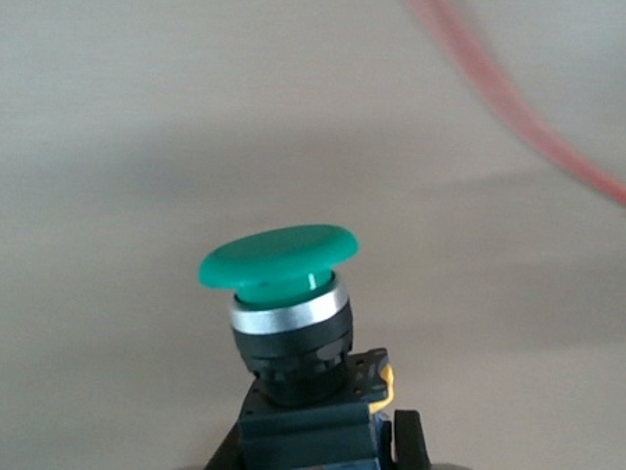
Between the green-capped button at <286, 261> and the spot at pixel <117, 243>, how far is it? (Unit: centimeters) Round it. Tell me briefly.

Roughly 15 cm in a straight line.

Say which is more distant from the camera: the green-capped button at <286, 261> or the spot at pixel <209, 186>. Tell me briefly.

The farther one is the spot at pixel <209, 186>.

How far is the spot at pixel <232, 172> located from the spot at pixel <363, 158>? (Unit: centimeters) Round it. Tell me briefly.

About 6 cm.

How far from the camera would you say the spot at pixel <621, 117> is? (Unit: centimeters) Round it. Tell me briefly.

Close to 20 cm.

I'd like to know the distance between the spot at pixel <321, 85> and the spot at pixel <209, 186>. (Unit: centimeters) Round it. Tell me briefly.

Close to 6 cm.

please estimate depth for the spot at pixel <232, 172>
(Unit: centimeters) Round it. Tell me briefly.

That's 23 cm.

